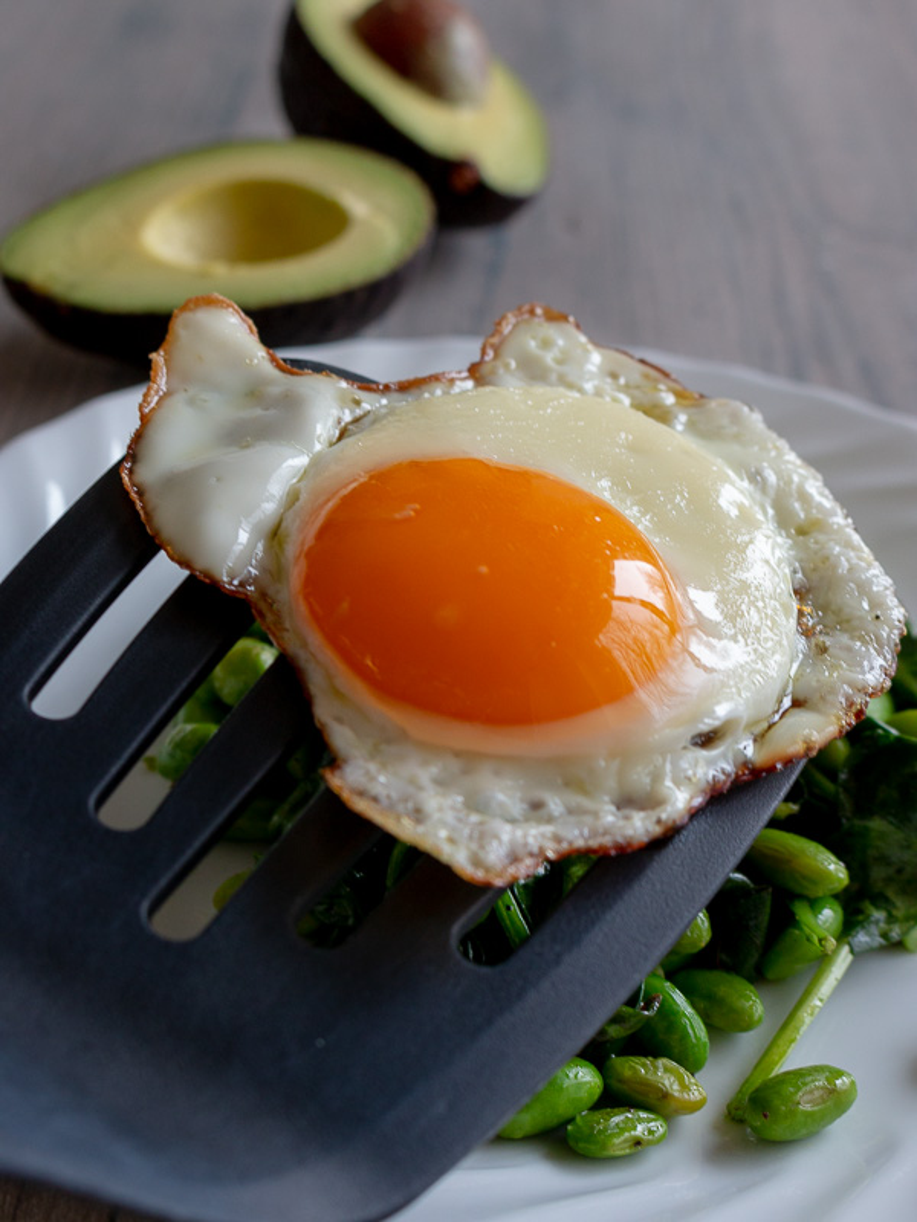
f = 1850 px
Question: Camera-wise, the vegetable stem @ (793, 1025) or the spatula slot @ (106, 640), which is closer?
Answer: the vegetable stem

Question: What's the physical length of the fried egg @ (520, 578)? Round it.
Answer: ~9 centimeters

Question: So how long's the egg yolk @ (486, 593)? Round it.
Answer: ~5 centimeters

